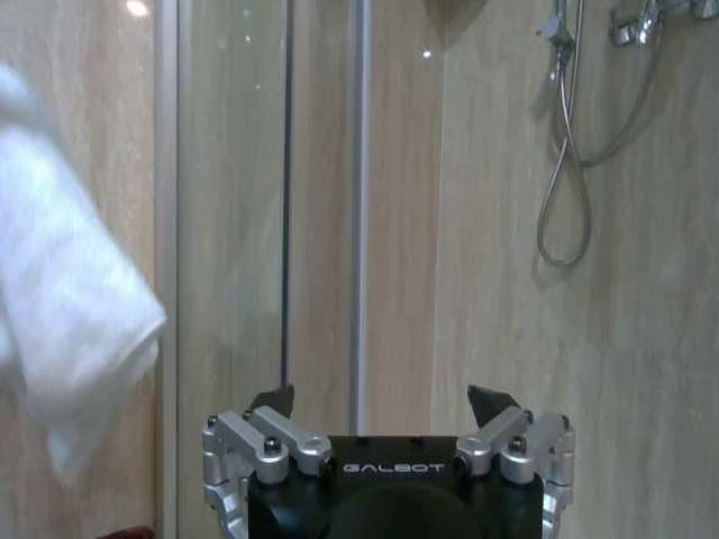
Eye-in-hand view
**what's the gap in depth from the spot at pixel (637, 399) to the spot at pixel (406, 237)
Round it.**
11 inches

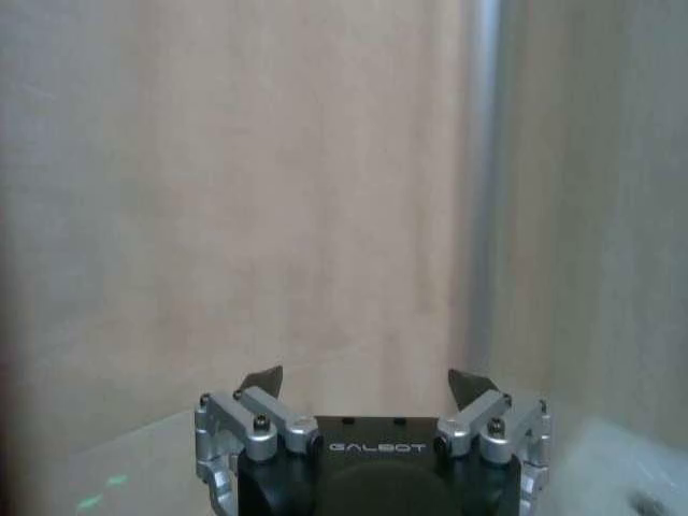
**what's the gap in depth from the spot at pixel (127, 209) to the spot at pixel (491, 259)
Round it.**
10 inches

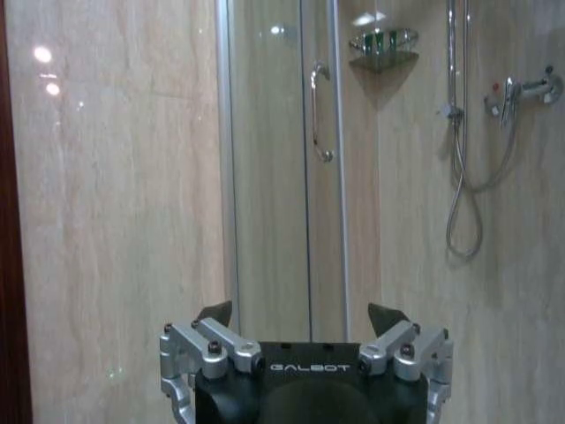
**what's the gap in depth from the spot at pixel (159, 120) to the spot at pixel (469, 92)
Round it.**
11 inches

